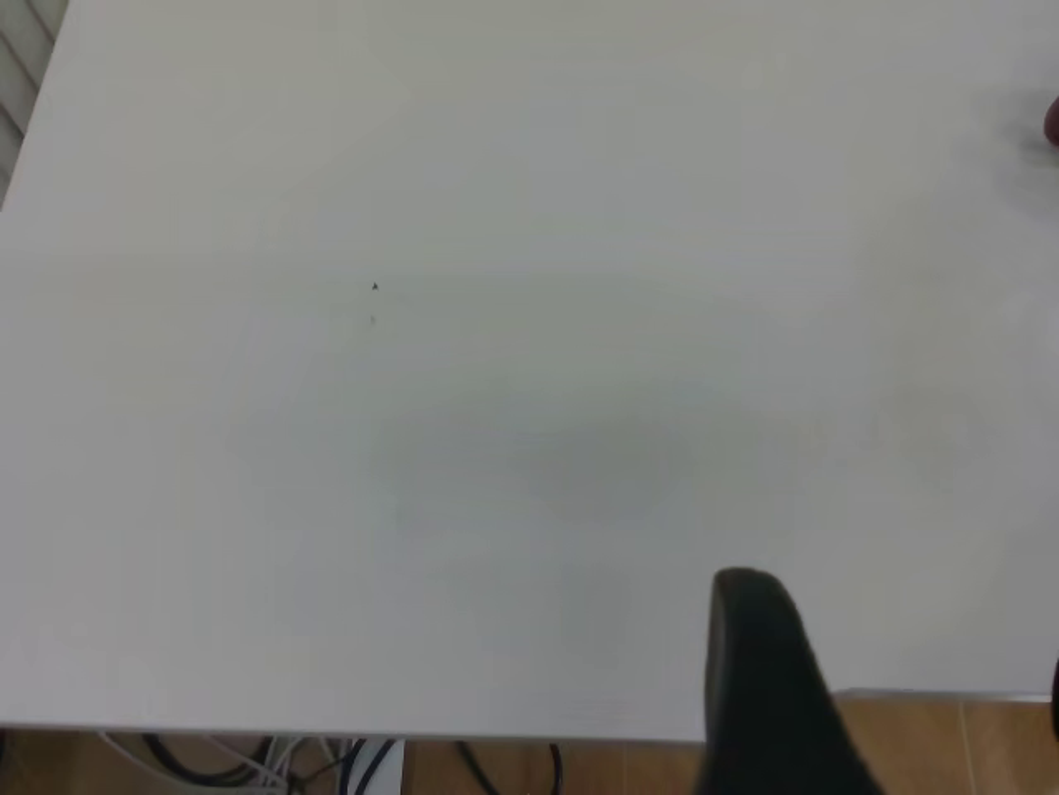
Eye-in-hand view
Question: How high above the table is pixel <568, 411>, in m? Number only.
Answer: 0.000

